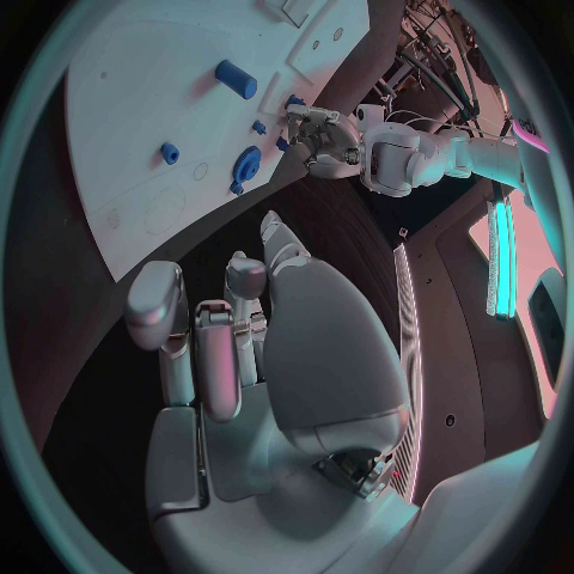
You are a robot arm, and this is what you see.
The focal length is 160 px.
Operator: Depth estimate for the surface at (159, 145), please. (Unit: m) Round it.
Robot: About 0.1m.
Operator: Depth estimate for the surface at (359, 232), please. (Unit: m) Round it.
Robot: About 1.7m.
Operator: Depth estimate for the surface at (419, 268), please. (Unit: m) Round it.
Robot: About 1.9m.
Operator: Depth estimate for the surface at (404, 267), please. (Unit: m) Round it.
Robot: About 2.2m.
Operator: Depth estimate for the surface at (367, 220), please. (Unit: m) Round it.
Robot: About 2.2m.
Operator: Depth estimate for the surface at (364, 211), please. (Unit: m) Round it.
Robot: About 2.2m.
